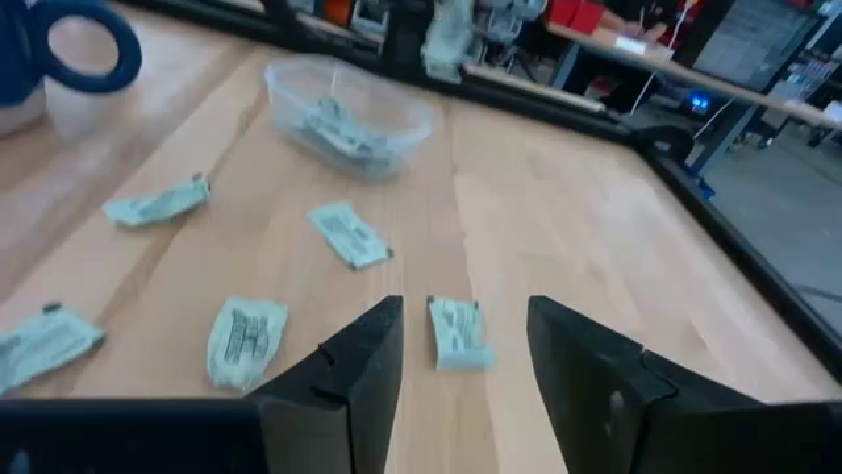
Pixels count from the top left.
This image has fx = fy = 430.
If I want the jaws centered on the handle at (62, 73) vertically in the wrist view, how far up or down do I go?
Up: 6.1 centimetres
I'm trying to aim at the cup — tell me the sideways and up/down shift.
Left: 26.3 centimetres; up: 6.6 centimetres
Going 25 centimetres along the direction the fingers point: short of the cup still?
Nope
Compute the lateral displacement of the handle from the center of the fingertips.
Left: 25.8 centimetres
